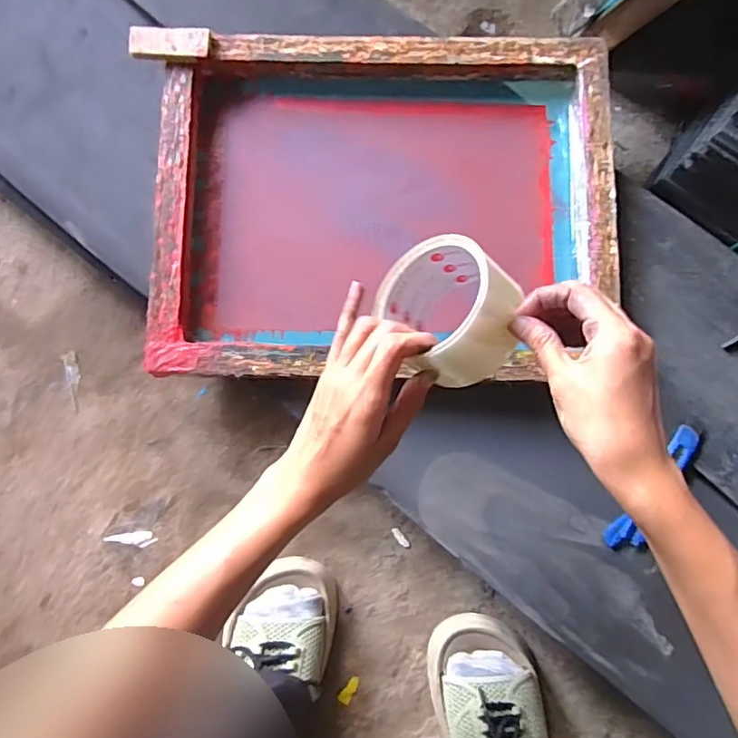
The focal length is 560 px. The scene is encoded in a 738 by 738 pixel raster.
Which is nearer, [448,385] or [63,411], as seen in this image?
[448,385]

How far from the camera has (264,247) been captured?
0.579 metres

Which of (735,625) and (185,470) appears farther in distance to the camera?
(185,470)

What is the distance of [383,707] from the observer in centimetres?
57.0

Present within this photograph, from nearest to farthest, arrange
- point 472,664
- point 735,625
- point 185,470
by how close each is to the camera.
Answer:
1. point 735,625
2. point 472,664
3. point 185,470

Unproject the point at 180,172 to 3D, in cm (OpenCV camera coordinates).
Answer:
(-18.9, -19.8, 56.2)

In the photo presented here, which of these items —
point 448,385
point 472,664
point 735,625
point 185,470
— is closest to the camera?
point 735,625

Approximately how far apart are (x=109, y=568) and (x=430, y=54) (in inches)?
24.69

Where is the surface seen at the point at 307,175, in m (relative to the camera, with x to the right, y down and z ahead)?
(-0.064, -0.203, 0.583)

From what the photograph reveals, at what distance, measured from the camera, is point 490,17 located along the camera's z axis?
2.264 feet

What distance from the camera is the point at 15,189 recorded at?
1.979 ft

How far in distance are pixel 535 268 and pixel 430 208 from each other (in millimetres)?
125

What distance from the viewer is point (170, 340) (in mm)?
541

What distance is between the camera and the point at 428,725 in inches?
22.29

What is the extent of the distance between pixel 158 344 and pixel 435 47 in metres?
0.412

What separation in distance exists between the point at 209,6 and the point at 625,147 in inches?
19.93

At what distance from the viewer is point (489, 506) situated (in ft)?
1.757

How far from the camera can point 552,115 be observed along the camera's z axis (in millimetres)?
587

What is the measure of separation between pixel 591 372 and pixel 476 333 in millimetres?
91

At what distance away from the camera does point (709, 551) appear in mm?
273

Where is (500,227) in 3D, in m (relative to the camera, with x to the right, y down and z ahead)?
(0.136, -0.147, 0.575)

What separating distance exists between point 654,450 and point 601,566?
310 millimetres

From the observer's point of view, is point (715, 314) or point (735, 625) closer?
point (735, 625)
